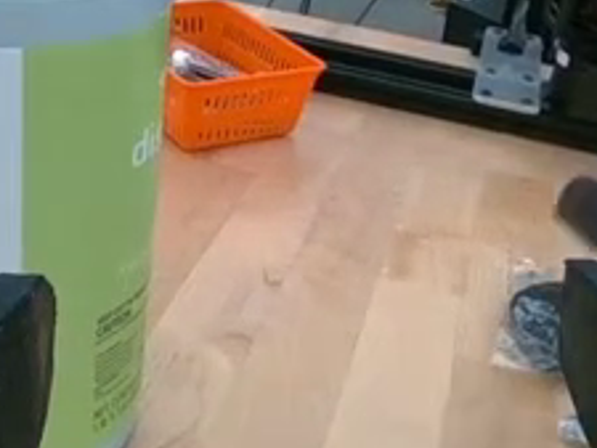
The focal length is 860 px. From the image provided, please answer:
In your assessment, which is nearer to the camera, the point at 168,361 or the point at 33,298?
the point at 33,298

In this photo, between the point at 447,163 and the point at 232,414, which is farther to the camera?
the point at 447,163

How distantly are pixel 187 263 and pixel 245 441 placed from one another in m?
0.127

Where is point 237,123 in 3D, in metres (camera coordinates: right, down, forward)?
(-0.042, -0.069, 0.578)

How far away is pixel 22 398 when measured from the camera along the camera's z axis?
92 millimetres

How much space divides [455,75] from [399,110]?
6.8cm

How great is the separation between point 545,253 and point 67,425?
1.049 feet

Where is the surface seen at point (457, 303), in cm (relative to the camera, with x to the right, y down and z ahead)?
(8.3, 4.1, 47.4)

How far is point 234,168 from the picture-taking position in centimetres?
56.6

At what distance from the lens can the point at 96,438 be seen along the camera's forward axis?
0.326m

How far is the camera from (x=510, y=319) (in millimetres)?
468

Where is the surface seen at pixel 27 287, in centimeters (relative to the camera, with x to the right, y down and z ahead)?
(-3.0, 0.7, 9.5)

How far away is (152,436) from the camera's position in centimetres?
36.3

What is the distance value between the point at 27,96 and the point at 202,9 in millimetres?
461

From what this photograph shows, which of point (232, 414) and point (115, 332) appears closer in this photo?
point (115, 332)

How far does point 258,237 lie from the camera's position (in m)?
0.502

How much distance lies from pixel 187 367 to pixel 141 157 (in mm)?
150

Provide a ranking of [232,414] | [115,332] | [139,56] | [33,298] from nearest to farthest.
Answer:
[33,298] < [139,56] < [115,332] < [232,414]

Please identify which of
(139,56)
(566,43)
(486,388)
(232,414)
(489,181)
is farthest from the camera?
(566,43)

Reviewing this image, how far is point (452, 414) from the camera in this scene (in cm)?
40.2

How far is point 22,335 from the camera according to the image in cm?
9.0

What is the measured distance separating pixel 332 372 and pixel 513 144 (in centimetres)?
30.8

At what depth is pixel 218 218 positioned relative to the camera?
20.18 inches
